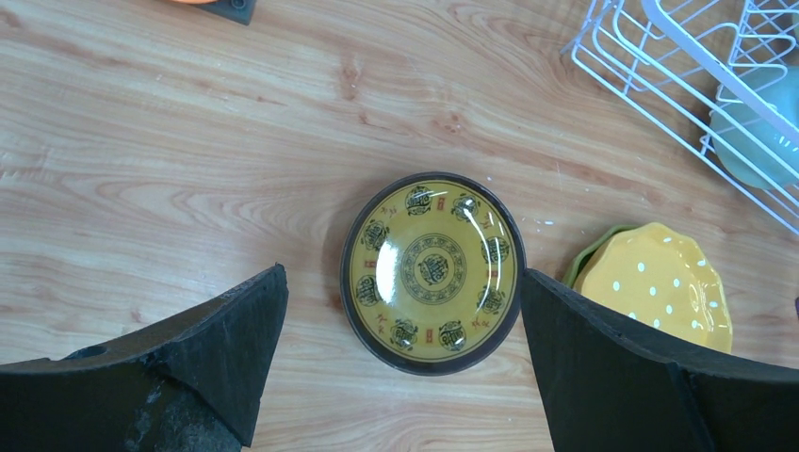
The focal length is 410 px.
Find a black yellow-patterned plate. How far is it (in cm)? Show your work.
Pixel: (433, 250)
Edge pixels: (419, 373), (445, 173)
Span in pixels = √((445 − 419)² + (373 − 173)²) = 202 px
Physical span ≈ 14.9 cm
Depth = focal length × physical span ÷ span in pixels = 410 × 14.9 ÷ 202 = 30.2 cm
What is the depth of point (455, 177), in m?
0.306
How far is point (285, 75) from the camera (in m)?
0.298
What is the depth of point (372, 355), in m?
0.307
